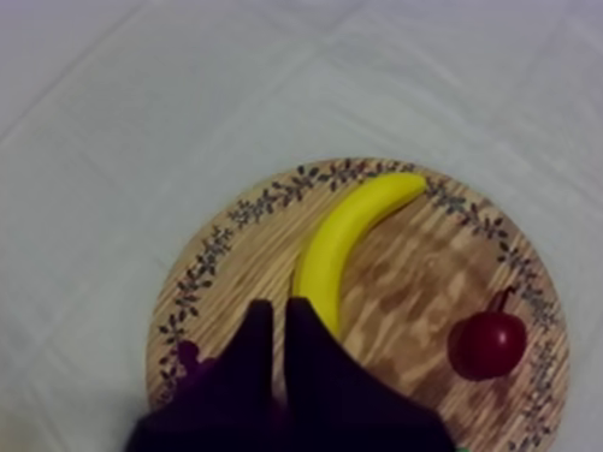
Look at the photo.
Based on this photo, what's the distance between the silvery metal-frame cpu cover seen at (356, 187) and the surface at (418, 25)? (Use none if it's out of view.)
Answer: none
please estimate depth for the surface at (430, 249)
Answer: roughly 356 millimetres
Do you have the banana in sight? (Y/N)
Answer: Y
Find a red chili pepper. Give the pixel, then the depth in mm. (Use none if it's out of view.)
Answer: none
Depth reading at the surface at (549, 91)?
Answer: roughly 407 millimetres
